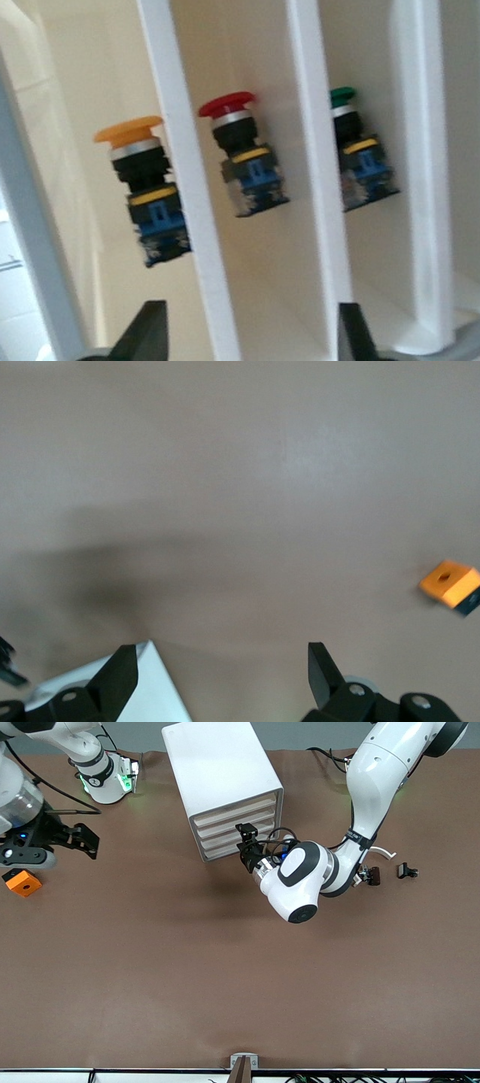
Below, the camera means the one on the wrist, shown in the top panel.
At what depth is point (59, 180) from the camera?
0.269m

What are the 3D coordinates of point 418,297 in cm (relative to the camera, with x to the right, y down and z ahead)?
(11.3, 7.4, 28.6)

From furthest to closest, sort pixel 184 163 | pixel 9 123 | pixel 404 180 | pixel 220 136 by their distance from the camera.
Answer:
pixel 220 136
pixel 404 180
pixel 184 163
pixel 9 123

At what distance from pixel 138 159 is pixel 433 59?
6.38 inches

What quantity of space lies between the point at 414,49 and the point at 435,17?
19 mm

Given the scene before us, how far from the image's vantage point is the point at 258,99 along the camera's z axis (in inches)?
11.26

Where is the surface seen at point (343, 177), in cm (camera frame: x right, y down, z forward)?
(6.7, -0.2, 29.3)

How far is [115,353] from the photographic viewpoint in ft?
0.416

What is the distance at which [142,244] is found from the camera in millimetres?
247

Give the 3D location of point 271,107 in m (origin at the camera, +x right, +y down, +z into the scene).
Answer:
(0.019, -0.042, 0.265)

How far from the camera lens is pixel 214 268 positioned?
8.43 inches

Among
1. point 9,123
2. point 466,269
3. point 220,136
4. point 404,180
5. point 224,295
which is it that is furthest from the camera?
point 466,269

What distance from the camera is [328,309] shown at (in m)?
0.254

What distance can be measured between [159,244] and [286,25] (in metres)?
0.128

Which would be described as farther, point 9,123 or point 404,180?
point 404,180

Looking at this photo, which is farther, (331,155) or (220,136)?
(220,136)

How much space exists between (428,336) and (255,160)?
15.4cm

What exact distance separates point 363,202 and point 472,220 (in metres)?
0.090

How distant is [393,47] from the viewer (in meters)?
0.250

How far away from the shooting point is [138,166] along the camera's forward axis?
250mm

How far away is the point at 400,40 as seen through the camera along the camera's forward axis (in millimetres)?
242

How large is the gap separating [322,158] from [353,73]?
10.3 centimetres

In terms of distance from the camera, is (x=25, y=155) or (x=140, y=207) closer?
(x=25, y=155)
